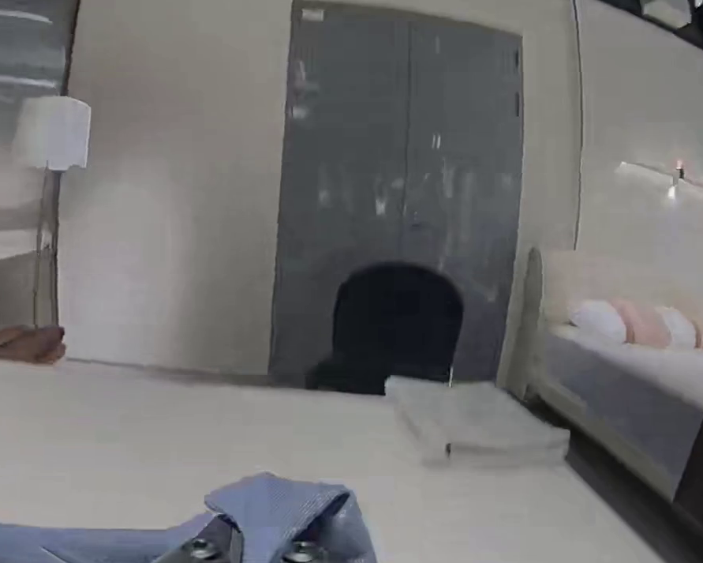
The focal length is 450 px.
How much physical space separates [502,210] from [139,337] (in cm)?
233.7

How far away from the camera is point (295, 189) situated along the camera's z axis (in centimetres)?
250.6

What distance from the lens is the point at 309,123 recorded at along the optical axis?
2479 mm

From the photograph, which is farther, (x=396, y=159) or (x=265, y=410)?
(x=396, y=159)

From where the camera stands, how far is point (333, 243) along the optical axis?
2568mm

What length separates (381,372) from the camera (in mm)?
1594

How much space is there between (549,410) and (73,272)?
293.6cm

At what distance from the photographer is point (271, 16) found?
2382 mm

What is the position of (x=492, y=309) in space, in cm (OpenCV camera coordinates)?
(88.5, 15.8, 273.4)

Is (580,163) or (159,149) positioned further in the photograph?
(580,163)

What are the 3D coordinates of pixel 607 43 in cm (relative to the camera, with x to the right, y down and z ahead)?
(185.9, -168.2, 261.8)

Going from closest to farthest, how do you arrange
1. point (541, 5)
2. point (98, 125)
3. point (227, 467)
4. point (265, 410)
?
point (227, 467) → point (265, 410) → point (98, 125) → point (541, 5)

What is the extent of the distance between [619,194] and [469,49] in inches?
53.21

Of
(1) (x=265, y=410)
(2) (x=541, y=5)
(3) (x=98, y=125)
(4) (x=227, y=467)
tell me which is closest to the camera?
(4) (x=227, y=467)

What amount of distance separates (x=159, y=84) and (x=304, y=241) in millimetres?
1284

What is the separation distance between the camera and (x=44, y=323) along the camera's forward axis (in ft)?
7.22

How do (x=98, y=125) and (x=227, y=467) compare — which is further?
(x=98, y=125)

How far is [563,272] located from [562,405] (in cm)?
77.3

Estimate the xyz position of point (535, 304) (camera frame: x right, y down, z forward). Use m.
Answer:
(1.100, 0.116, 2.561)

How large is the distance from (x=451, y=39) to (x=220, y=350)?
237.0cm

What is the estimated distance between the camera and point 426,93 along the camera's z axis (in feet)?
8.34

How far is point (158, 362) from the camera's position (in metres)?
2.49

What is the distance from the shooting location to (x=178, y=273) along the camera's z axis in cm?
245.6
